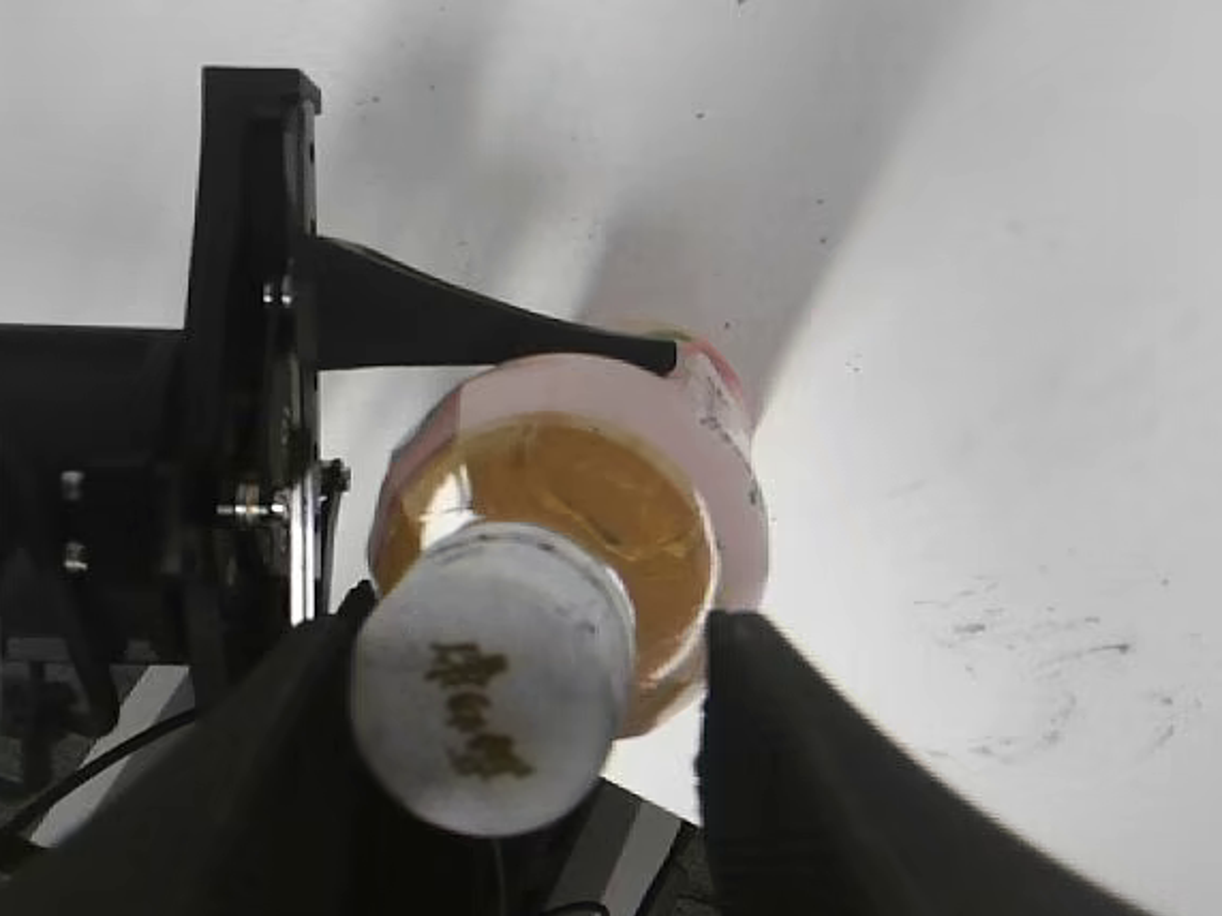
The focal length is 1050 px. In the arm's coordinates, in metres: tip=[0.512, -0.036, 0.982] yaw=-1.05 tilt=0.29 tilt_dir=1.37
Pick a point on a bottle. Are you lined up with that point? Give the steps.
Bottle: at (572, 512)
Going straight down, the gripper lands at: (532, 694)
Error right in the picture ~ 0.000 m
Error up in the picture ~ 0.015 m
Picture right, in the arm's axes = (cos(yaw), sin(yaw)) = (cos(-1.05), sin(-1.05)) = (0.498, -0.867)
Picture up, in the arm's axes = (-sin(yaw), cos(yaw)) = (0.867, 0.498)
Move = error right * picture right + error up * picture up = 0.000 * (0.498, -0.867) + 0.015 * (0.867, 0.498) = (0.013, 0.007) m
New position = tip + move = (0.512, -0.036) + (0.013, 0.007) = (0.525, -0.029) m
Length of the move = sqrt(0.013**2 + 0.007**2) = 0.015 m
Lined up (within 0.02 m)? 0.015 < 0.02, so yes
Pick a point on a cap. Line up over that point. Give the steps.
Cap: at (497, 658)
Going straight down, the gripper lands at: (532, 694)
Error right in the picture ~ -0.001 m
Error up in the picture ~ 0.010 m
Picture right, in the arm's axes = (cos(yaw), sin(yaw)) = (cos(-1.05), sin(-1.05)) = (0.498, -0.867)
Picture up, in the arm's axes = (-sin(yaw), cos(yaw)) = (0.867, 0.498)
Move = error right * picture right + error up * picture up = -0.001 * (0.498, -0.867) + 0.010 * (0.867, 0.498) = (0.008, 0.006) m
New position = tip + move = (0.512, -0.036) + (0.008, 0.006) = (0.520, -0.030) m
Length of the move = sqrt(0.008**2 + 0.006**2) = 0.010 m
Lined up already (within 0.02 m)? 0.010 < 0.02, so yes
